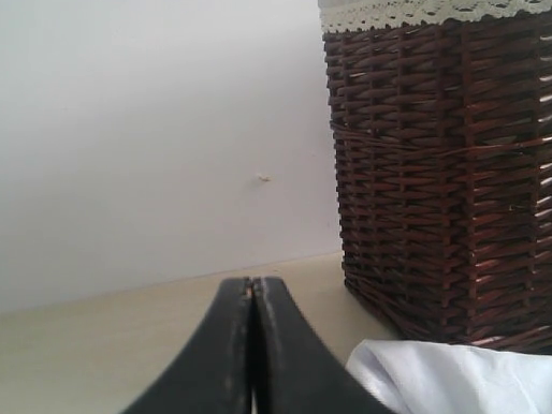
does the spot at pixel (92, 29) sit further than 20 centimetres away from the lens
A) Yes
B) No
Answer: A
depth of the spot at pixel (466, 365)
A) 70.0 centimetres
B) 37.3 centimetres
Answer: B
Tell me the distance from the camera to the spot at pixel (147, 98).
A) 104.5 centimetres
B) 63.7 centimetres
C) 171.5 centimetres
Answer: B
Could you estimate how far the spot at pixel (359, 261) is from the camera?
A) 18.5 centimetres
B) 33.7 centimetres
C) 10.2 centimetres
D) 61.2 centimetres
Answer: D
How much distance separates the camera from the spot at pixel (344, 219)?
A) 132.9 centimetres
B) 29.2 centimetres
C) 62.3 centimetres
Answer: C
what's the gap in depth from the spot at pixel (338, 386) to the spot at pixel (126, 302)
A) 41.6 centimetres
B) 82.4 centimetres
C) 58.5 centimetres
Answer: C
